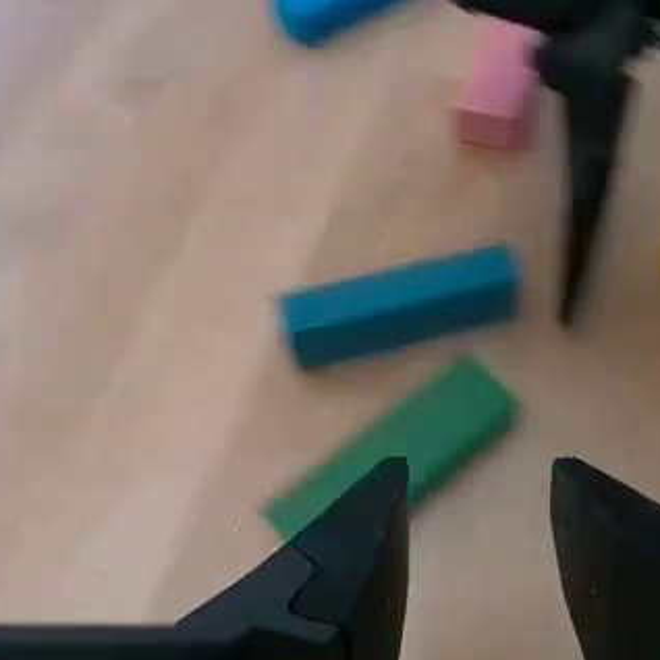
If the picture were mirrored horizontally, on which side of the teal bar would the pink brick @ [501, 94] show up, left or right?
A: right B: left
Answer:
B
An arm moving in from the image's left side grabs the first object it reaches horizontally. Which is it, the teal bar or the pink brick @ [501, 94]?
A: the teal bar B: the pink brick
Answer:
A
